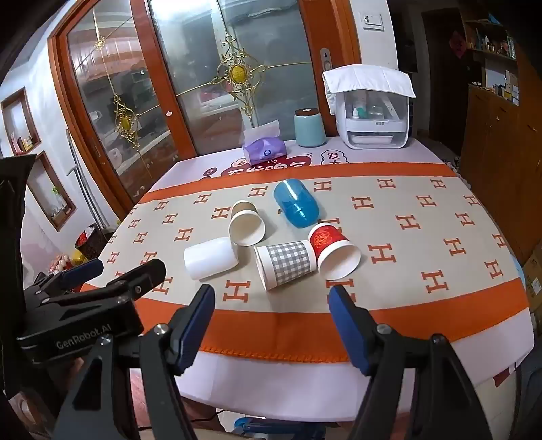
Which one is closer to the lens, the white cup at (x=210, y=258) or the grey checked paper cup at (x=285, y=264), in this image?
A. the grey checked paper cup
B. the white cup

A.

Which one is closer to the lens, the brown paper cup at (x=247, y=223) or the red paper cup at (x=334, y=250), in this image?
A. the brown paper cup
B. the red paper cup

B.

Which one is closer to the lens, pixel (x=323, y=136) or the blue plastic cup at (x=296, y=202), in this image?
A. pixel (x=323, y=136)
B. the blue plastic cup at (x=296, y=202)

B.

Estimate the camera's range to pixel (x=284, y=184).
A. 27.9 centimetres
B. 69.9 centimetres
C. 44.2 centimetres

C.

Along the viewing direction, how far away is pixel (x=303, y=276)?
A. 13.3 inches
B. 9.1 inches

A.

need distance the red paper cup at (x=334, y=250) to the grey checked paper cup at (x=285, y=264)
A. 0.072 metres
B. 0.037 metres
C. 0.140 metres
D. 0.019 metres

A.

